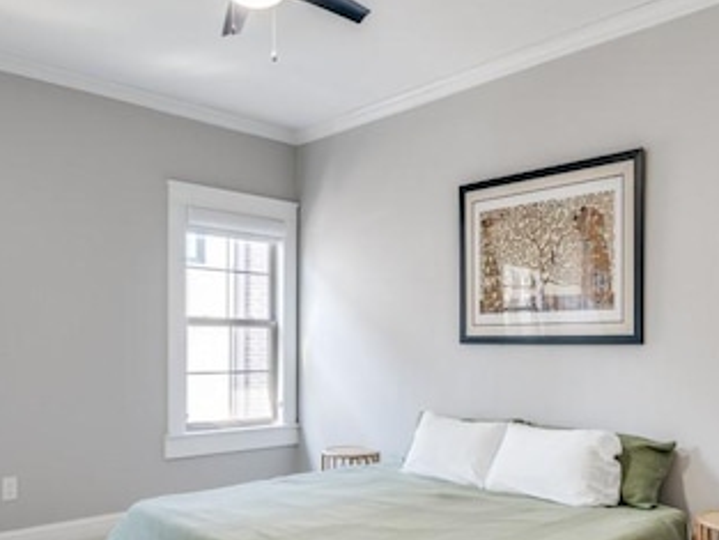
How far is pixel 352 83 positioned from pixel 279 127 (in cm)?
100

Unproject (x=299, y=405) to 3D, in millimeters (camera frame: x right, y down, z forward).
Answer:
(-447, 1029, 5074)

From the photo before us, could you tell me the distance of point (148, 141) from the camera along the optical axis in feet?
14.8

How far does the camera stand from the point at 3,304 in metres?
3.82

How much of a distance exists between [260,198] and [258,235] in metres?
0.26

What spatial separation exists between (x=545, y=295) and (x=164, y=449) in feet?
8.42

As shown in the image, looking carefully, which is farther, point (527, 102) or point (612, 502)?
point (527, 102)

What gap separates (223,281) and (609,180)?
266 centimetres

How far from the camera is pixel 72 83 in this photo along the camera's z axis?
4206 mm

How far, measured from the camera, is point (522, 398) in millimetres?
3743

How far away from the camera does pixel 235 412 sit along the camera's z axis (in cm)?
485

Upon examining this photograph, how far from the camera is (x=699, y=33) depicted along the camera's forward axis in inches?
128

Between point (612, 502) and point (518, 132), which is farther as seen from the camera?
point (518, 132)

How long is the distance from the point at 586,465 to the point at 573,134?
1.70m

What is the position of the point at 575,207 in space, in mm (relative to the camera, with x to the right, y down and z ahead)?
(1104, -298, 3596)

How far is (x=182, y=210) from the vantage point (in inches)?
181

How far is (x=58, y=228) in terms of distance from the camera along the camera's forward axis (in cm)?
407

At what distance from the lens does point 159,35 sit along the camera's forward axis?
3689 mm

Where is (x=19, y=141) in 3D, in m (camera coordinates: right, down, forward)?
(-1.90, -0.70, 3.99)

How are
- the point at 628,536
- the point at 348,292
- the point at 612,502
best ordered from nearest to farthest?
the point at 628,536
the point at 612,502
the point at 348,292

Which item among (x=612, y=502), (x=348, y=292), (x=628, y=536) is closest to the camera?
(x=628, y=536)

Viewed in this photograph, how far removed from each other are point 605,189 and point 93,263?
115 inches
